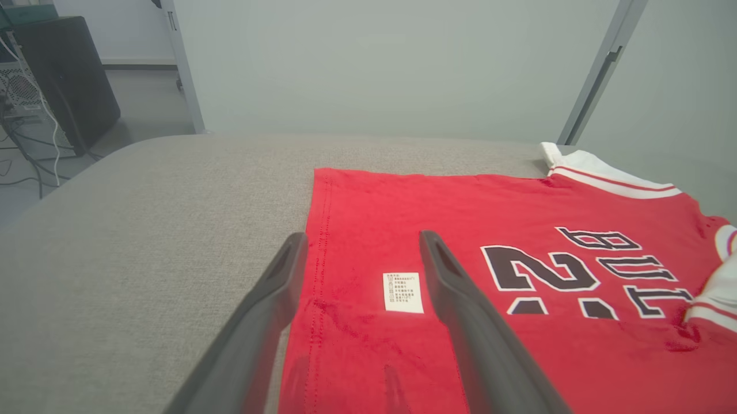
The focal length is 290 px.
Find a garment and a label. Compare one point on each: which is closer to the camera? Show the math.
Garment: at (589, 249), depth ≈ 23.7 cm
Label: at (403, 298), depth ≈ 19.4 cm
Depths: 19.4 < 23.7
Closer to the camera: label
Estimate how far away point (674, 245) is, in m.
0.247
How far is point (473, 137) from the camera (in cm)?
74.8
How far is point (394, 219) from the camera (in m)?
0.262
